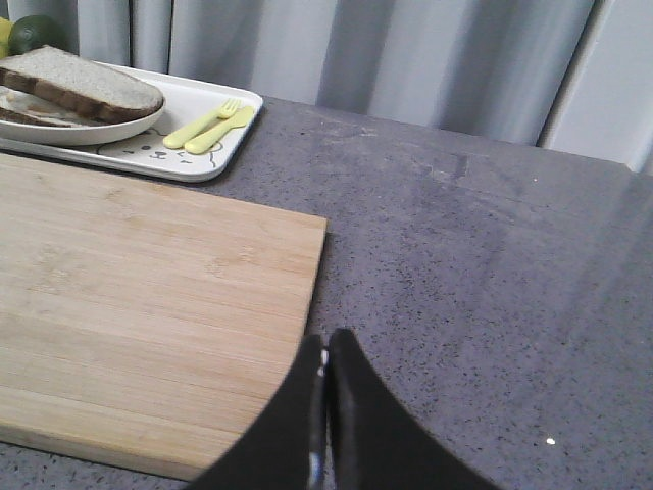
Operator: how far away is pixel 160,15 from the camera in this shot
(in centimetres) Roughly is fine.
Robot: about 70 centimetres
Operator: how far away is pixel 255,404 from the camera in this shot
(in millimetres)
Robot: about 262 millimetres
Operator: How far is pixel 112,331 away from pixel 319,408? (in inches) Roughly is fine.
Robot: about 9 inches
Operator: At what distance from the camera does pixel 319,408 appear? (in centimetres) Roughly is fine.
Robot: about 8 centimetres
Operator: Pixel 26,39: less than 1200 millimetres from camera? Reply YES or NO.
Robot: YES
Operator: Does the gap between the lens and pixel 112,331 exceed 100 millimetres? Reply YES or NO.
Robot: YES
